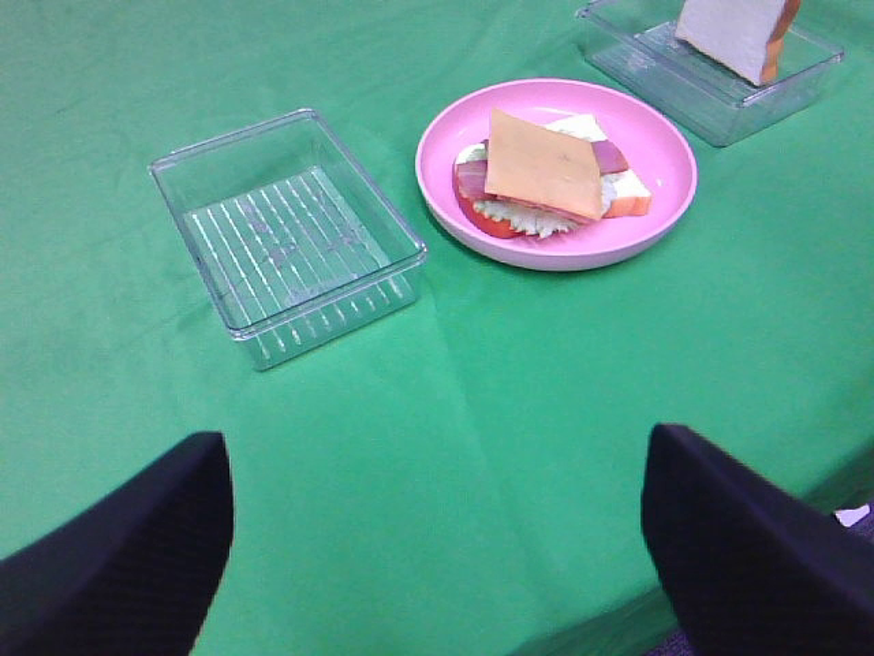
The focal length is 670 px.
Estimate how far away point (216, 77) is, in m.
0.66
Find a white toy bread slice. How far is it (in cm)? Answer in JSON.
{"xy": [739, 33], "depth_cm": 61.1}
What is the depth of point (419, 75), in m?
0.65
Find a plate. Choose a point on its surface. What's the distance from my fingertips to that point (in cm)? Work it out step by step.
Where the fingertips would meet: at (433, 475), depth ≈ 12.1 cm
Plate: at (657, 151), depth ≈ 53.8 cm
Ahead = object depth − fingertip depth = 53.8 − 12.1 = 41.7 cm
Right of the fingertips ≈ 17.7 cm
Down from the fingertips ≈ -14.9 cm
Total distance = √(ahead² + right² + down²) = √(41.7² + 17.7² + (-14.9)²) = 47.7 cm
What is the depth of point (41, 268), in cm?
49.6
